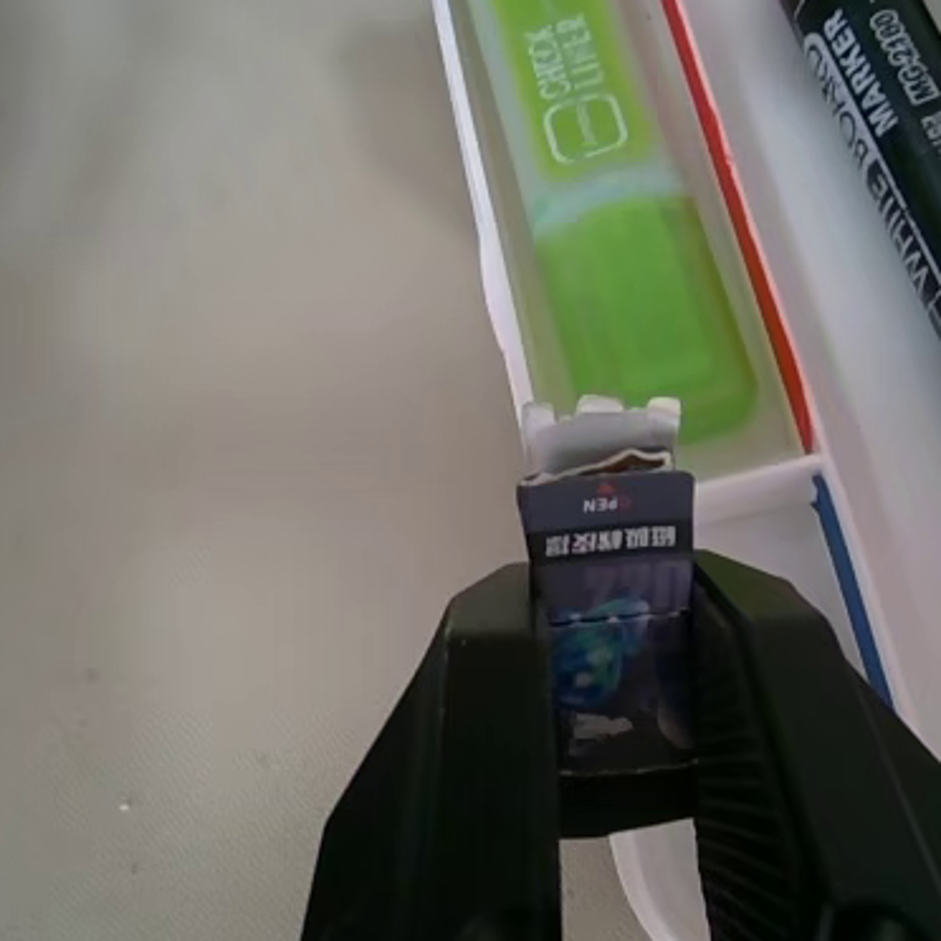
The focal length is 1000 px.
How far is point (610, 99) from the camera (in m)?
0.152
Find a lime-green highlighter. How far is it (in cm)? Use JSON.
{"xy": [628, 271], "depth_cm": 14.3}
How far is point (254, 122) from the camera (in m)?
0.186
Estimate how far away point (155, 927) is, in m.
0.144
